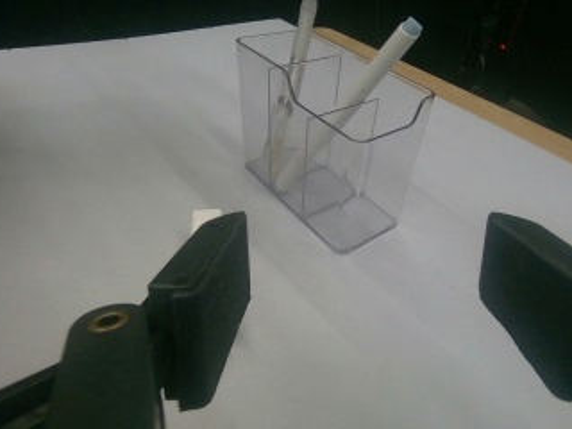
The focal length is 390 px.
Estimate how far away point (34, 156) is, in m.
0.305
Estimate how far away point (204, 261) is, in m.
0.074
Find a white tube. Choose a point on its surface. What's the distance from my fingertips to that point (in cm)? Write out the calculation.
Where the fingertips would meet: pixel (354, 236), depth ~ 11.2 cm
White tube: pixel (406, 33), depth ~ 22.2 cm
Forward = object depth - fingertip depth = 22.2 - 11.2 = 11.0 cm
Right of the fingertips ~ 3.9 cm
Down from the fingertips ~ -11.0 cm
Total distance = sqrt(forward**2 + right**2 + down**2) = sqrt(11.0**2 + 3.9**2 + (-11.0)**2) = 16.0 cm
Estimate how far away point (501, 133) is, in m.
0.416
